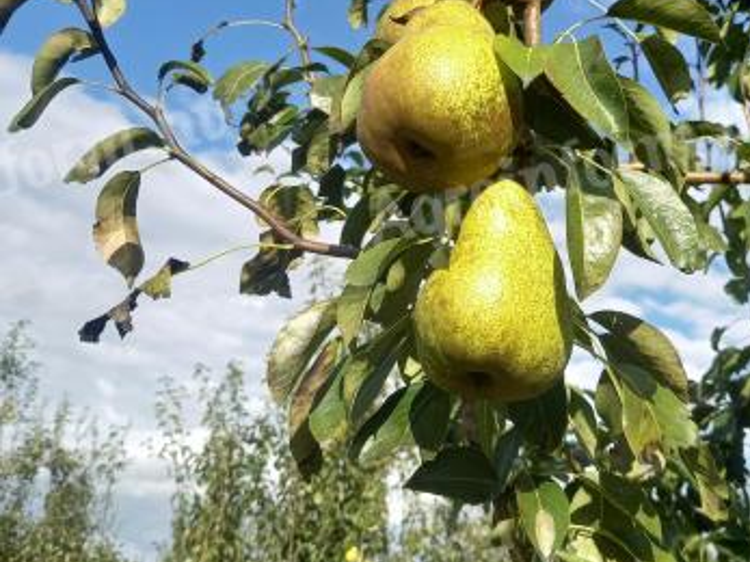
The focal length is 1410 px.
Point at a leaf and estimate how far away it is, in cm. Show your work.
Pixel: (591, 230)
Edges: (582, 165), (593, 292)
Size in the image = √((593 - 582)² + (292 - 165)²) = 127 px
Real size ≈ 5.5 cm
Distance = focal length · real size / size in the image = 1410 · 5.5 / 127 = 61.1 cm
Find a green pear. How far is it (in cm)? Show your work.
Pixel: (496, 303)
Edges: (485, 398), (513, 182)
Size in the image = √((513 - 485)² + (398 - 182)²) = 218 px
Real size ≈ 9.6 cm
Distance = focal length · real size / size in the image = 1410 · 9.6 / 218 = 62.1 cm
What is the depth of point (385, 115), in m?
0.64
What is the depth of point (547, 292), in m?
0.64
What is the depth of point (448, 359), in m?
0.62
